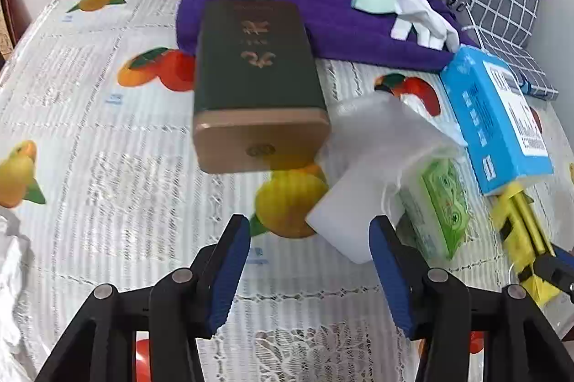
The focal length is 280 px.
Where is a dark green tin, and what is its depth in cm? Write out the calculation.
Location: (255, 80)
Endpoints: (194, 87), (319, 81)
Apparent size = √((319 - 194)² + (87 - 81)²) = 125 px
Physical size ≈ 7.5 cm
Depth = focal length · physical size / apparent size = 280 · 7.5 / 125 = 16.8 cm
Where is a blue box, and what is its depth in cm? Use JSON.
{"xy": [492, 115], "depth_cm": 22.8}
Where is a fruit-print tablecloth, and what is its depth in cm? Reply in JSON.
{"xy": [86, 152], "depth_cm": 16.8}
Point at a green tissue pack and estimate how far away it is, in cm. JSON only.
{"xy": [437, 211], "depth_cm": 16.9}
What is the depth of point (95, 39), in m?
0.22
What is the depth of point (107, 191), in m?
0.16
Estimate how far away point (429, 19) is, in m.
0.28
